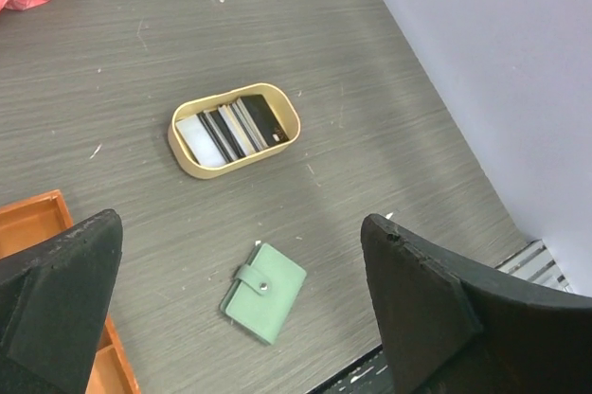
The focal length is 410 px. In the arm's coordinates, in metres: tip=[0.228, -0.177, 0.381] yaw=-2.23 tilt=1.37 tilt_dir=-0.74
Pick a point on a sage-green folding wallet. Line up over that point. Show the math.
Sage-green folding wallet: pixel (268, 282)
Spot straight below the gripper: (120, 326)
Error right in the image ≈ 0.170 m
Error up in the image ≈ 0.056 m
Image right, in the arm's axes = (cos(yaw), sin(yaw)) = (cos(-2.23), sin(-2.23)) = (-0.612, -0.790)
Image up, in the arm's axes = (-sin(yaw), cos(yaw)) = (0.790, -0.612)
Move = error right * image right + error up * image up = 0.170 * (-0.612, -0.790) + 0.056 * (0.790, -0.612) = (-0.060, -0.169) m
Goal = tip + move = (0.228, -0.177) + (-0.060, -0.169) = (0.168, -0.346) m
Distance to move = sqrt((-0.060)^2 + (-0.169)^2) = 0.179 m
Lined up before moving (within 0.02 m)? 0.179 >= 0.02, so no
